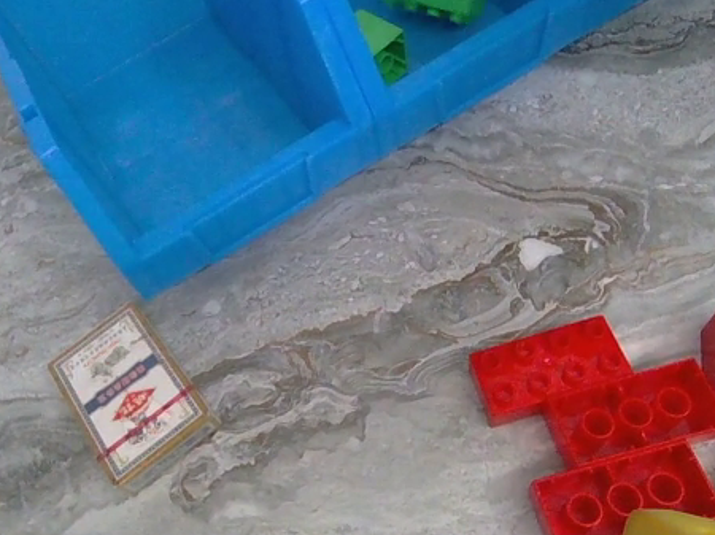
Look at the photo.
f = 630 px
Determine the physical width of the small printed card @ (140, 410). Use centimeters. A rough figure will do.
6cm
Do you think the smaller green brick @ (385, 37) or the small printed card @ (140, 410) is closer to the camera?
A) the small printed card
B) the smaller green brick
A) the small printed card
How far is the blue tray from where the picture was taken?
A) 442cm
B) 44cm
C) 96cm
D) 206cm
B) 44cm
Measure the blue tray @ (194, 83) to the small printed card @ (140, 410), straight line.
A) 25cm
B) 17cm
C) 11cm
D) 8cm
A) 25cm
